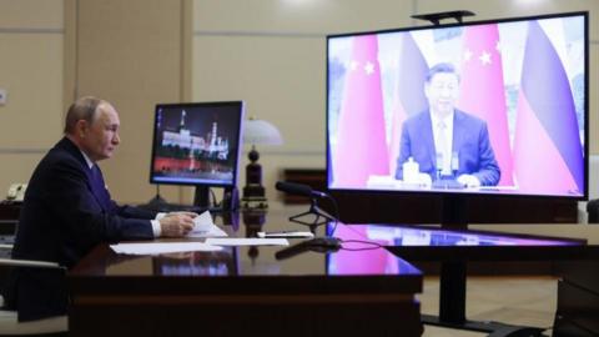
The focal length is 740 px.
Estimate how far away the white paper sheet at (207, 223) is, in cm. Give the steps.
Opposite edges: (187, 235), (227, 235)
Real size parallel to the image plane ≈ 11.9 cm
Apparent size = 227 - 187 = 40 px
Depth = focal length * real size / apparent size = 740 * 11.9 / 40 = 220.2 cm
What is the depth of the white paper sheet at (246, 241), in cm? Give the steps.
Opposite edges: (204, 242), (288, 242)
Real size parallel to the image plane ≈ 23.0 cm
Apparent size = 288 - 204 = 84 px
Depth = focal length * real size / apparent size = 740 * 23.0 / 84 = 202.6 cm
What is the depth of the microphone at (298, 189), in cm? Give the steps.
Opposite edges: (275, 186), (328, 194)
Real size parallel to the image plane ≈ 19.6 cm
Apparent size = sqrt((328 - 275)^2 + (194 - 186)^2) = 54 px
Depth = focal length * real size / apparent size = 740 * 19.6 / 54 = 268.6 cm
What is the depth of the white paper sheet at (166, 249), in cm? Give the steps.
Opposite edges: (111, 248), (224, 248)
Real size parallel to the image plane ≈ 28.4 cm
Apparent size = 224 - 111 = 113 px
Depth = focal length * real size / apparent size = 740 * 28.4 / 113 = 186.0 cm
